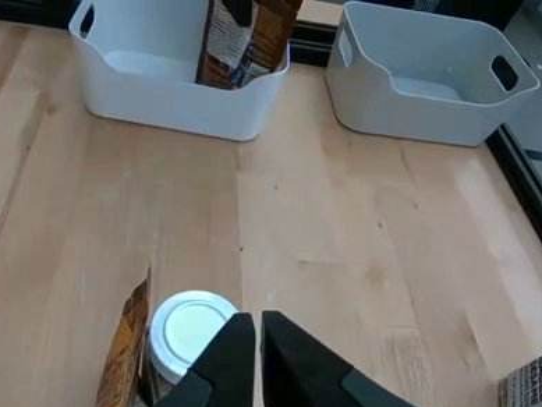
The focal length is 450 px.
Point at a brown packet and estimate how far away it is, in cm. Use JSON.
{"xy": [251, 25], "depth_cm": 38.6}
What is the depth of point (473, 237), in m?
0.42
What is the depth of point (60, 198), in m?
0.37
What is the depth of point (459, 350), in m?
0.35
